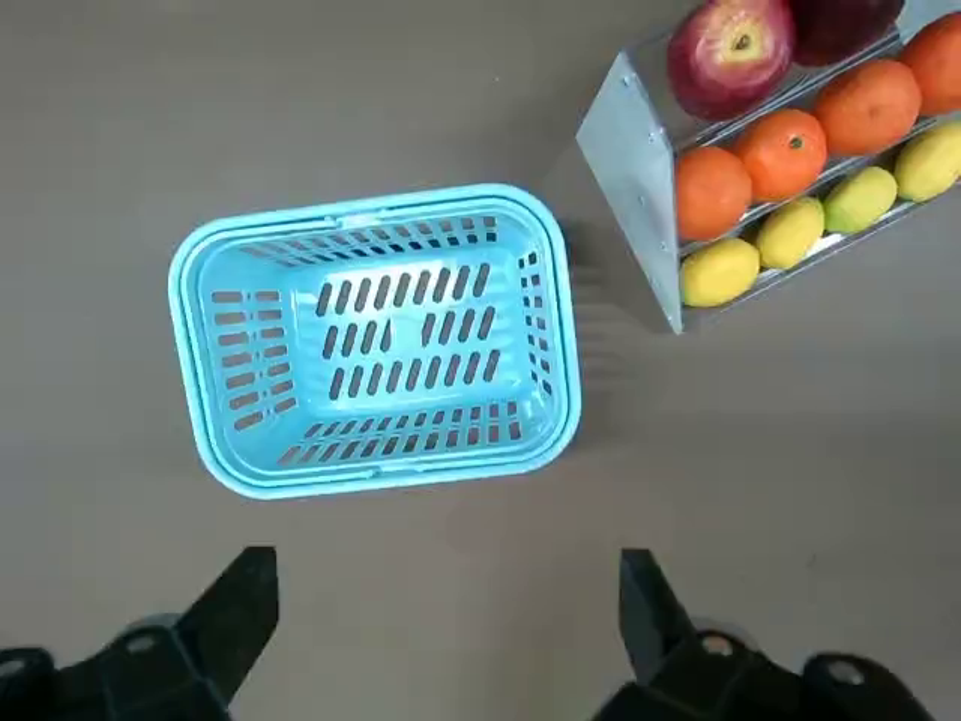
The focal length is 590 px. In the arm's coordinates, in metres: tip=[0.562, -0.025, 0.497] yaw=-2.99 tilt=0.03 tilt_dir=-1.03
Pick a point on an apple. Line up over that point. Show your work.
Apple: at (835, 29)
Where the gripper would land: (489, 371)
Error right in the image ≈ 0.231 m
Error up in the image ≈ 0.246 m
Image right, in the arm's axes = (cos(yaw), sin(yaw)) = (cos(-2.99), sin(-2.99)) = (-0.989, -0.151)
Image up, in the arm's axes = (-sin(yaw), cos(yaw)) = (0.151, -0.989)
Move = error right · image right + error up · image up = 0.231 · (-0.989, -0.151) + 0.246 · (0.151, -0.989) = (-0.191, -0.278) m
Goal = tip + move = (0.562, -0.025) + (-0.191, -0.278) = (0.371, -0.303) m
Distance to move = √((-0.191)² + (-0.278)²) = 0.337 m
Lined up before the move (within 0.02 m)? 0.337 ≥ 0.02, so no
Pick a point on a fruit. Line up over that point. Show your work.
Fruit: at (729, 53)
Where the gripper would land: (489, 371)
Error right in the image ≈ 0.159 m
Error up in the image ≈ 0.228 m
Image right, in the arm's axes = (cos(yaw), sin(yaw)) = (cos(-2.99), sin(-2.99)) = (-0.989, -0.151)
Image up, in the arm's axes = (-sin(yaw), cos(yaw)) = (0.151, -0.989)
Move = error right · image right + error up · image up = 0.159 · (-0.989, -0.151) + 0.228 · (0.151, -0.989) = (-0.123, -0.250) m
Goal = tip + move = (0.562, -0.025) + (-0.123, -0.250) = (0.439, -0.275) m
Distance to move = √((-0.123)² + (-0.250)²) = 0.279 m
Lined up before the move (within 0.02 m)? 0.279 ≥ 0.02, so no
